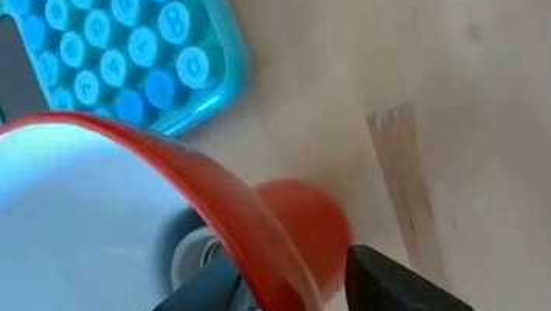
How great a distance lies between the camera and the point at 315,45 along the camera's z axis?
0.738ft

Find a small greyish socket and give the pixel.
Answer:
(196, 255)

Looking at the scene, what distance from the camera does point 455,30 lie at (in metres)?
0.206

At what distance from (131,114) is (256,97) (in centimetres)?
5.8

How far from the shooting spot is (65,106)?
9.38 inches

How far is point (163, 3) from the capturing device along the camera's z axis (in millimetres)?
216

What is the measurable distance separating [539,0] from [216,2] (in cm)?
12.6

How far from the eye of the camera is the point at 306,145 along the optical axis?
0.230 meters

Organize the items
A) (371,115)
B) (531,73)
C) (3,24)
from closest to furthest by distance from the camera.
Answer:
(531,73), (371,115), (3,24)

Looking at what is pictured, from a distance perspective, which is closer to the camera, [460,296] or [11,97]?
[460,296]

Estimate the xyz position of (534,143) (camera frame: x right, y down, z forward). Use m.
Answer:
(0.100, -0.004, 0.198)

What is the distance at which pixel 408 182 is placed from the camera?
0.707 ft

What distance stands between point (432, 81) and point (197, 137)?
0.111 m

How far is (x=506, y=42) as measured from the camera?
20.0 centimetres

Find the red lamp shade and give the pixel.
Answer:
[117, 260]

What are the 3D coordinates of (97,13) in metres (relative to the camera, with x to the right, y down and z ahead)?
(-0.080, -0.063, 0.224)

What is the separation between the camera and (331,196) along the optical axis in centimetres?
22.5

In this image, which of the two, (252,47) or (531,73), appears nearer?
(531,73)

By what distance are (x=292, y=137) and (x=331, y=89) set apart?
2.8 cm
